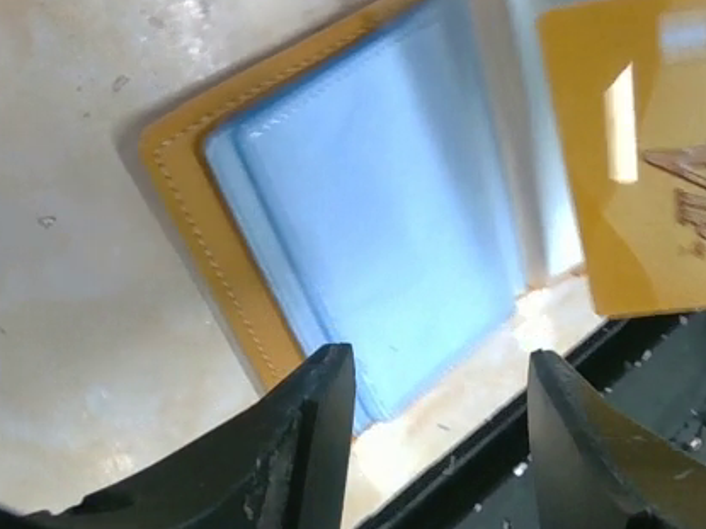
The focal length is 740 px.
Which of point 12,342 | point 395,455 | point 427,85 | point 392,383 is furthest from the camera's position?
point 395,455

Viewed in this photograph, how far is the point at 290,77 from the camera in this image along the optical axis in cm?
15.4

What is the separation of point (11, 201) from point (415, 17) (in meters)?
0.089

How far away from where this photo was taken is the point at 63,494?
16.5cm

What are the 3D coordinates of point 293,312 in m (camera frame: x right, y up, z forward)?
(-0.013, -0.011, 0.172)

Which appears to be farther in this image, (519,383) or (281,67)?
(519,383)

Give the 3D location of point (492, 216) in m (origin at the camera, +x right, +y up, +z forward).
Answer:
(0.038, 0.013, 0.197)

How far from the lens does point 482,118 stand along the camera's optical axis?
182 millimetres

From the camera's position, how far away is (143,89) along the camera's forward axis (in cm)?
14.3

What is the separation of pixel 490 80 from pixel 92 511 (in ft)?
0.461

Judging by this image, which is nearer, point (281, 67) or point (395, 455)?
point (281, 67)

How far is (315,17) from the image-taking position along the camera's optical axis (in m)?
0.157

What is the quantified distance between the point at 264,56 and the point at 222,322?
5.9cm

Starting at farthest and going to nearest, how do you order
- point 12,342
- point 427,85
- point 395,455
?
point 395,455
point 427,85
point 12,342

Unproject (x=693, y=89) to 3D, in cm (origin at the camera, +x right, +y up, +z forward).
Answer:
(6.4, 3.3, 13.2)

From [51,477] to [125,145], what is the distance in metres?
0.073

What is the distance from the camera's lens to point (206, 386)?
17.6cm

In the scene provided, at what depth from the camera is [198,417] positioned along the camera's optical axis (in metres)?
0.178

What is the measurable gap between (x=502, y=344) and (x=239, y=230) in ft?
0.365

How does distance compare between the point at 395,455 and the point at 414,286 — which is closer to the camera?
the point at 414,286

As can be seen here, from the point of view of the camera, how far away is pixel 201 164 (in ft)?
0.492

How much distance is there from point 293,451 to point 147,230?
7.4 centimetres

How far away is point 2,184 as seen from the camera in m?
0.135
